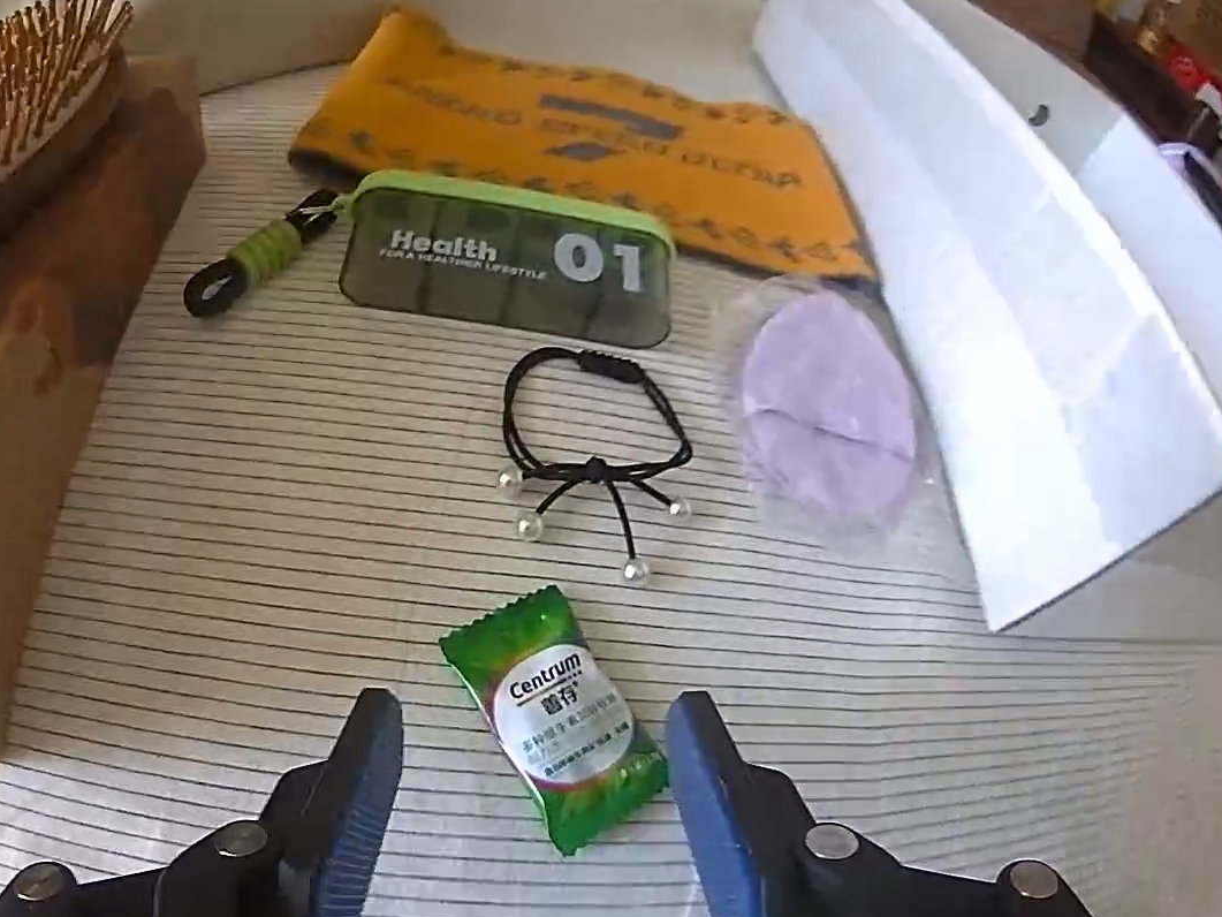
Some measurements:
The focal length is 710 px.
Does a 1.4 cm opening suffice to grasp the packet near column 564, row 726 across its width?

No.

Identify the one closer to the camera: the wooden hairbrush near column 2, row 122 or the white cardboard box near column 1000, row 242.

The wooden hairbrush.

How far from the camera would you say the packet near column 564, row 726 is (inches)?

5.8 in.

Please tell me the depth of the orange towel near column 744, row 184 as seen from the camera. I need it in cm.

26.6 cm.

